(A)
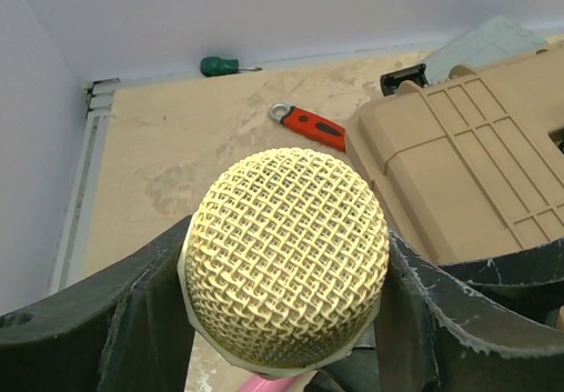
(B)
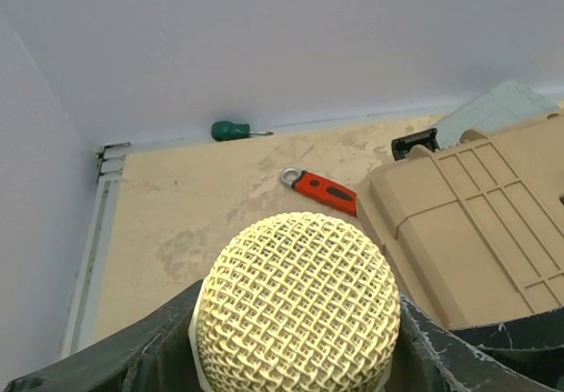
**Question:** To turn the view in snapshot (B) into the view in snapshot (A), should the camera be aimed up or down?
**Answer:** down

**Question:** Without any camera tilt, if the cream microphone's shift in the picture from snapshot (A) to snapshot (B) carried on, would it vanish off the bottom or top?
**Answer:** bottom

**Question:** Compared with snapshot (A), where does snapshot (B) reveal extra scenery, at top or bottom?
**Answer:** top

